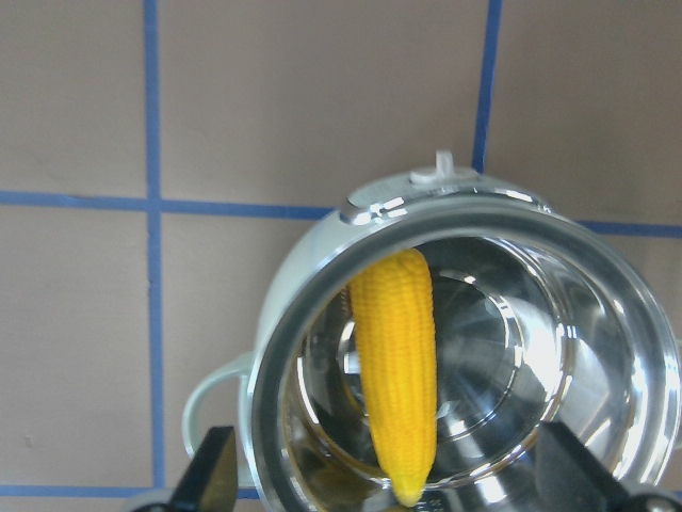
camera-to-long yellow corn cob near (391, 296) distance - 29 cm.
wrist-cam vertical offset from the tool axis to the long yellow corn cob - 2 cm up.
the long yellow corn cob left or right of hand - Right.
